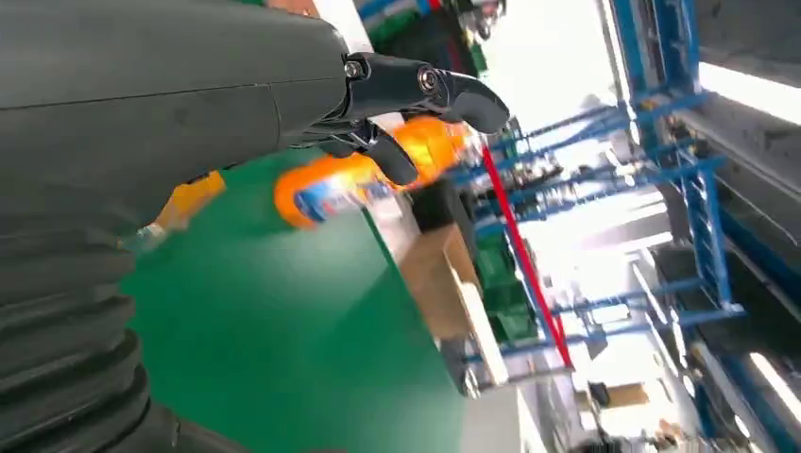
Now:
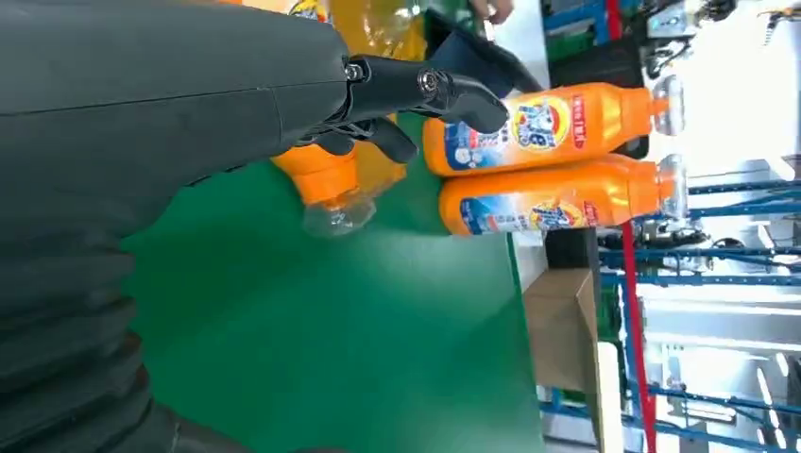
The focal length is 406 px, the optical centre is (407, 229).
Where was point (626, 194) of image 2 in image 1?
[428, 153]
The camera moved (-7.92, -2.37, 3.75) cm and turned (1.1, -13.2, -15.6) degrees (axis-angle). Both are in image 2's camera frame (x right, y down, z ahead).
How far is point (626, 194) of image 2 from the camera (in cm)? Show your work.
Same point in image 1: (428, 153)
Lens distortion: small
Corrected for the turn = (428, 153) rotated by (-1.1, 13.2, 15.6) degrees = (543, 180)
Disparity in x = 543 − 626 = -83 px
Pixels from centre = 543 − 407 = 136 px
Depth = (focal length × move right − pixels from centre × move ahead) / disparity = (406 × (-7.92) − 136 × 3.75) / (-83) = (-3215.52 − 510) / (-83) = -3725.52 / (-83) = 44.9 cm
